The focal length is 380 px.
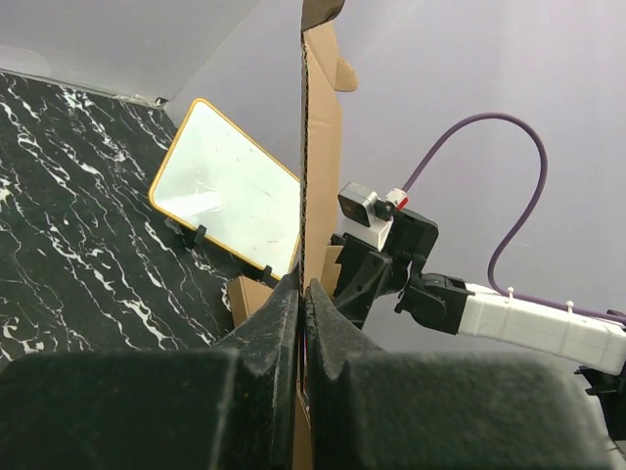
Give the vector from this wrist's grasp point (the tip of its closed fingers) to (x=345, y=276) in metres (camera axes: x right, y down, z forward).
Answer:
(0.047, 0.025, 0.286)

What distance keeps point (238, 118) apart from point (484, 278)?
0.620m

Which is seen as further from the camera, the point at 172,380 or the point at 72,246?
the point at 72,246

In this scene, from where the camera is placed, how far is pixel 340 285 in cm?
43.5

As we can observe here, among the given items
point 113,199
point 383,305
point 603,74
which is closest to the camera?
point 113,199

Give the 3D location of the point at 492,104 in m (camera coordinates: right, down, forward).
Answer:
(0.341, -0.243, 0.694)

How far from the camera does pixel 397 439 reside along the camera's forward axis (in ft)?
0.096

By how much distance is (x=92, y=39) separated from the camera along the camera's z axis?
621 millimetres

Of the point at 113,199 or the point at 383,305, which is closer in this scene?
the point at 113,199

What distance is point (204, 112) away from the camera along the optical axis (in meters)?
0.628

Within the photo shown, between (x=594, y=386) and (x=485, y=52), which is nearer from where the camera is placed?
(x=594, y=386)

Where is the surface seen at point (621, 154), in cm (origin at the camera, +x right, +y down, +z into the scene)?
(53.2, -14.0, 63.8)

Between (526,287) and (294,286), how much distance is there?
726 mm

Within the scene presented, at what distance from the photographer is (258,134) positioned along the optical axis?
853mm

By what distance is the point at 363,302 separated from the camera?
41.2cm

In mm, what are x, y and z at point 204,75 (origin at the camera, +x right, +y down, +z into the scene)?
(-232, -372, 878)

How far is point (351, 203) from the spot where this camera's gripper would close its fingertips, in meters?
0.279

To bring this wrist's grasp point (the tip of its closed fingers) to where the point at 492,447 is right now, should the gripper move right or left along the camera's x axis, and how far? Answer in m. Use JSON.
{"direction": "right", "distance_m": 0.016}

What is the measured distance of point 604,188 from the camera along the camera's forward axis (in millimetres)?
654

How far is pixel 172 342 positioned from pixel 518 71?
2.339 feet

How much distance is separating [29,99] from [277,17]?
1.660ft

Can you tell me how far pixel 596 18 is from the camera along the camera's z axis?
2.044 feet

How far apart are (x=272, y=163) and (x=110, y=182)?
290 millimetres

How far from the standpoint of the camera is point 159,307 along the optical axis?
47.3 cm

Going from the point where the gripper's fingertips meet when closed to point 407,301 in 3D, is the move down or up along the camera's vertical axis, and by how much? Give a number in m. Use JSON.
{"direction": "down", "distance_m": 0.059}

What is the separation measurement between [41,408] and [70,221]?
1.615 feet

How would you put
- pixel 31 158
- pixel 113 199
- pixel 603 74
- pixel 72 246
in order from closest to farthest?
pixel 72 246, pixel 31 158, pixel 113 199, pixel 603 74
